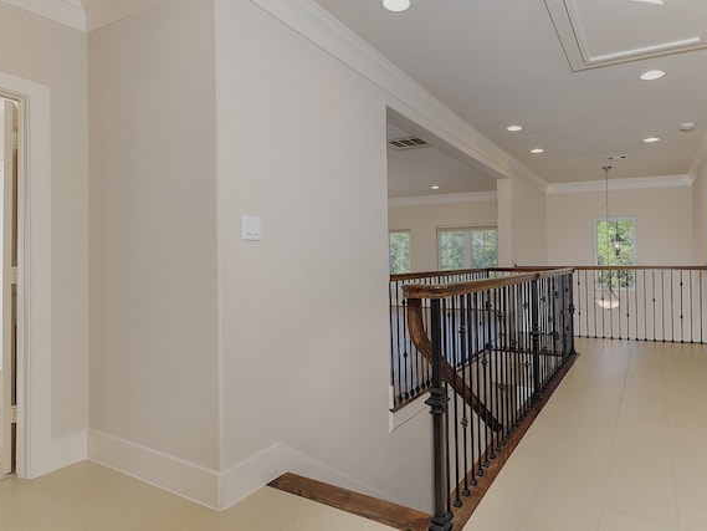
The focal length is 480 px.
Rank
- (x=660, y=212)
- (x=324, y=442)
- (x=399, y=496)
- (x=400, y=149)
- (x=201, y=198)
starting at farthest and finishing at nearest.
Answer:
(x=660, y=212) → (x=400, y=149) → (x=399, y=496) → (x=324, y=442) → (x=201, y=198)

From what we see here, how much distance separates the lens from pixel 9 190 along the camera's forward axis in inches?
101

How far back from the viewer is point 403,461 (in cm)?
362

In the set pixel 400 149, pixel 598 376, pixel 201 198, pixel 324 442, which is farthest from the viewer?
pixel 400 149

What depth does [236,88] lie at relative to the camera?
89.9 inches

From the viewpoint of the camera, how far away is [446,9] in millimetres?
2732

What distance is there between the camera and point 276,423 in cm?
247

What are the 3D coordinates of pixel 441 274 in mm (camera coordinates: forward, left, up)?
(4744, -881, -87)

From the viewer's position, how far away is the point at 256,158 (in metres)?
2.39

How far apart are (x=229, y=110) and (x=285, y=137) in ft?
1.31

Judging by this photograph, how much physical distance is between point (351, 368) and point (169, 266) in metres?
1.31

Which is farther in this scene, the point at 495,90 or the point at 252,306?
the point at 495,90

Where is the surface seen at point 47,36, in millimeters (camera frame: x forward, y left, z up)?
(2525, 1610, 1204)

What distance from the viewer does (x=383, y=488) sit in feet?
10.9

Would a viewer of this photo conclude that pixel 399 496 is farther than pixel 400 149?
No

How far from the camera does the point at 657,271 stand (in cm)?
852

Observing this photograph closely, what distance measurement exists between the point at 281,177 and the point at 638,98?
3539mm

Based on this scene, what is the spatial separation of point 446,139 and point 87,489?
13.1 ft

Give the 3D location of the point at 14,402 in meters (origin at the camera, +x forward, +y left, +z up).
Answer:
(2.56, 1.81, -0.73)

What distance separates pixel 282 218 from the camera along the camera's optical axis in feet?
8.32

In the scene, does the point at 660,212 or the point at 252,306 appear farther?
the point at 660,212

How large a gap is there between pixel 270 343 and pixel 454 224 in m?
8.73

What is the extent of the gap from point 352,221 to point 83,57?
5.92 ft
